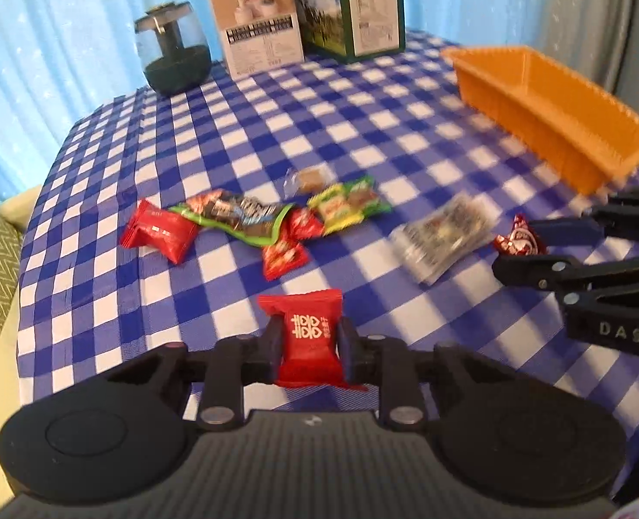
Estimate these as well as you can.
[request] Which is closer: point (x=270, y=229), point (x=425, y=340)?
(1) point (x=425, y=340)
(2) point (x=270, y=229)
[reply] 1
[request] If I'm looking through this camera, how far away is point (x=495, y=157)?
(1) 11.6 in
(2) 87.7 in
(3) 44.7 in
(4) 22.8 in
[reply] 1
[request] Along the viewing direction, how far away is point (x=365, y=51)?
(1) 17.5 in
(2) 9.1 in
[reply] 1
